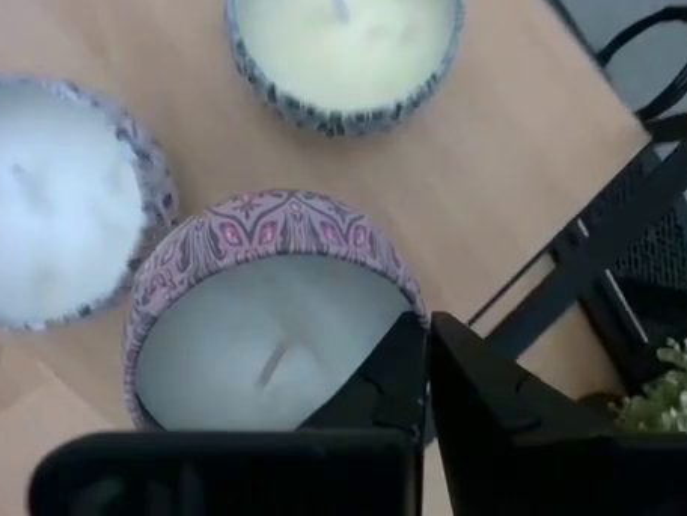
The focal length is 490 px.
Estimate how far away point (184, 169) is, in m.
0.148
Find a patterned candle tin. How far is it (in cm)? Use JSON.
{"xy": [158, 198], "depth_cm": 12.1}
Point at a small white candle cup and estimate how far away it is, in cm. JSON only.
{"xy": [35, 199], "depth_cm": 11.0}
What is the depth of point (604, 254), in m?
0.176
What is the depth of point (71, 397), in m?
0.287
